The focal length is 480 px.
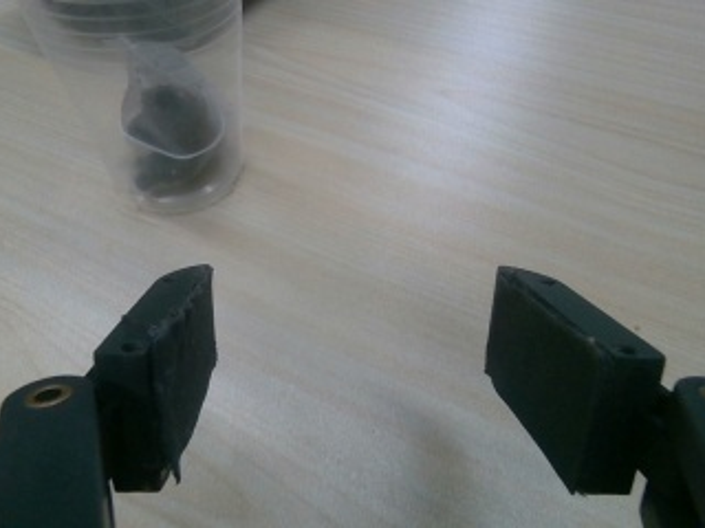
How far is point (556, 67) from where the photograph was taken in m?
0.245

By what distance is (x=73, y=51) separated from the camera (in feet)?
0.376

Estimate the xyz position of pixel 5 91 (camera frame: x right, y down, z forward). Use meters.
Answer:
(-0.156, -0.078, 0.201)

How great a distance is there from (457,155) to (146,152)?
0.388 feet

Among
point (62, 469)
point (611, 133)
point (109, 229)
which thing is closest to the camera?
point (62, 469)

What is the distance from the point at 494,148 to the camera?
0.658 feet

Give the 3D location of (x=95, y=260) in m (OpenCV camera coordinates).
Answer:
(-0.083, -0.001, 0.148)

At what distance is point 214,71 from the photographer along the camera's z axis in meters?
0.138

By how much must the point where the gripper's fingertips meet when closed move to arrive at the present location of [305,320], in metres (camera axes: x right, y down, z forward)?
(-0.012, 0.010, 0.030)

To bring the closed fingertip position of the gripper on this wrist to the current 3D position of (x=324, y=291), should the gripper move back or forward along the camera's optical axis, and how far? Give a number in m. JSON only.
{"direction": "forward", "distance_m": 0.037}

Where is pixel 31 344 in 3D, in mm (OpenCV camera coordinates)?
(-92, 23, 128)

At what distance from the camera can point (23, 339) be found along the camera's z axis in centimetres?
12.9

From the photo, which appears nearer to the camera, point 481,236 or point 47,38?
point 47,38

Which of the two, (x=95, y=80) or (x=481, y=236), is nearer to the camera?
(x=95, y=80)

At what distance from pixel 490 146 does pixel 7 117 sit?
20.3 centimetres

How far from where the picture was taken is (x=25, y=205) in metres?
0.160

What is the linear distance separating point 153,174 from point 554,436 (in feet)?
0.439

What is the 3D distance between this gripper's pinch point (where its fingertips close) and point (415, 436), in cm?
4.3

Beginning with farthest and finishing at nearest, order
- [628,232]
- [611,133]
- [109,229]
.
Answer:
[611,133] > [628,232] > [109,229]

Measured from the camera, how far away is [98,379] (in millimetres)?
63

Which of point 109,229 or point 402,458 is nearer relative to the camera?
point 402,458

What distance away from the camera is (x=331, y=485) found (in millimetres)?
115

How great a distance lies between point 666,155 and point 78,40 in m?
0.217

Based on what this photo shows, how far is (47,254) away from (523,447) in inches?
6.03

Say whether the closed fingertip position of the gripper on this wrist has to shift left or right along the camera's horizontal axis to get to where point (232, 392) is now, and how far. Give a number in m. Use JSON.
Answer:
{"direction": "left", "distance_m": 0.030}

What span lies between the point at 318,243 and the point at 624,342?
0.104 m

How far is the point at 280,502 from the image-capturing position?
0.111 meters
